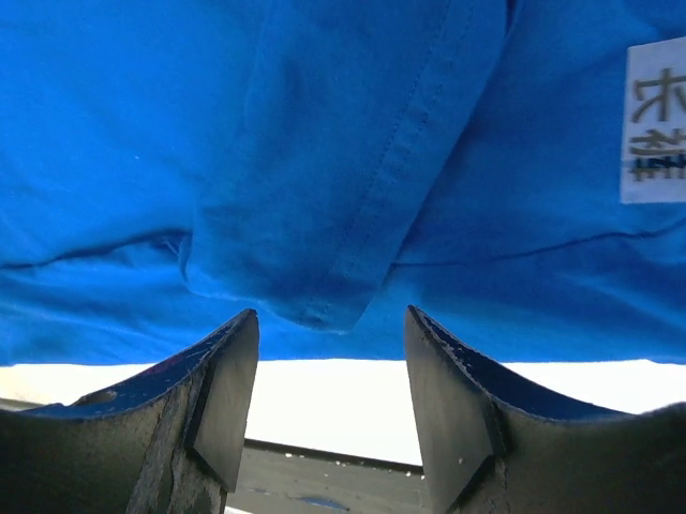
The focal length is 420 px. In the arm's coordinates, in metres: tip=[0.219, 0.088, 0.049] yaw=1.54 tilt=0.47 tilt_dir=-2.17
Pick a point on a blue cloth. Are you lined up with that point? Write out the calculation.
Blue cloth: pixel (325, 165)
Spot straight below the gripper: (359, 274)
Gap right in the picture ≈ -0.015 m
Gap up in the picture ≈ 0.043 m
Picture right, in the arm's axes = (cos(yaw), sin(yaw)) = (cos(1.54), sin(1.54)) = (0.031, 1.000)
Picture up, in the arm's axes = (-sin(yaw), cos(yaw)) = (-1.000, 0.031)
Move = gap right × picture right + gap up × picture up = -0.015 × (0.031, 1.000) + 0.043 × (-1.000, 0.031) = (-0.043, -0.014) m
New position = tip + move = (0.219, 0.088) + (-0.043, -0.014) = (0.176, 0.074) m
Distance to move = √((-0.043)² + (-0.014)²) = 0.045 m
Lined up (within 0.02 m)? 0.045 ≥ 0.02, so no
